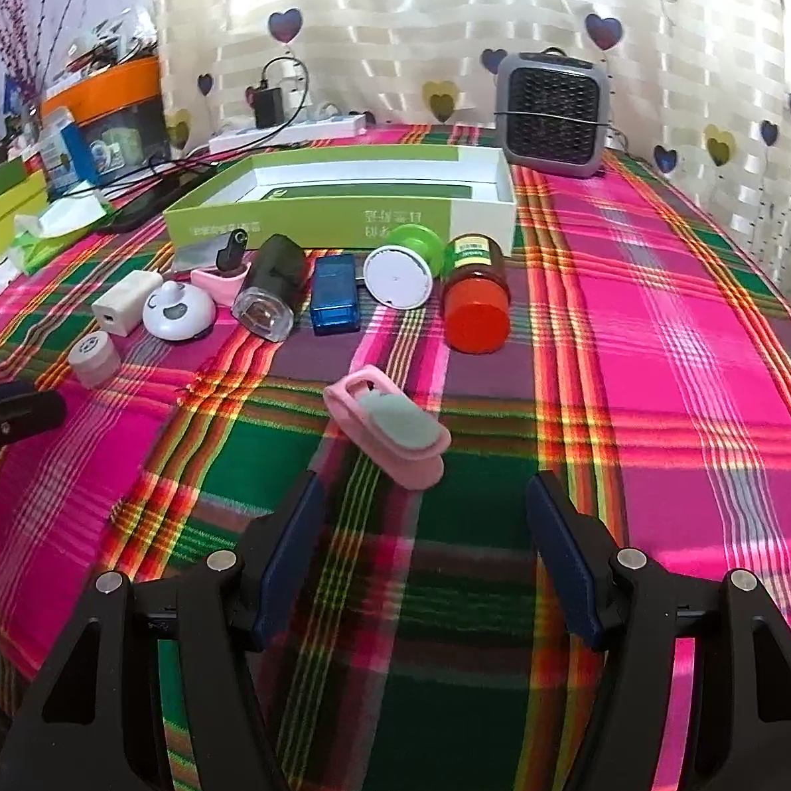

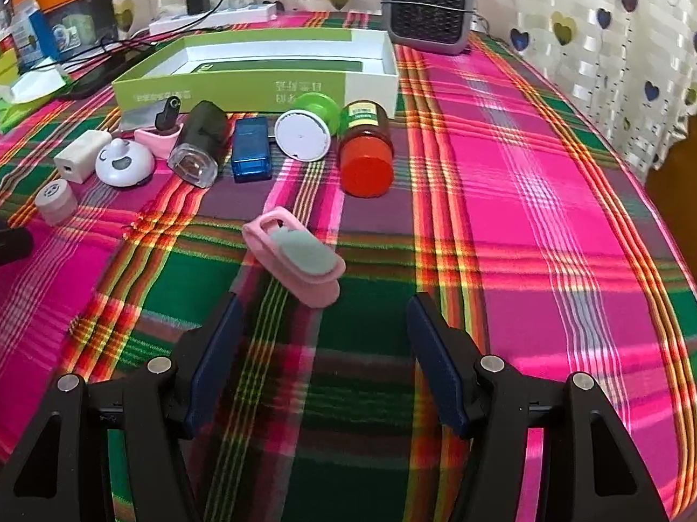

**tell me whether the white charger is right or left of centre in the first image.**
Left.

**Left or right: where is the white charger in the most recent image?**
Left.

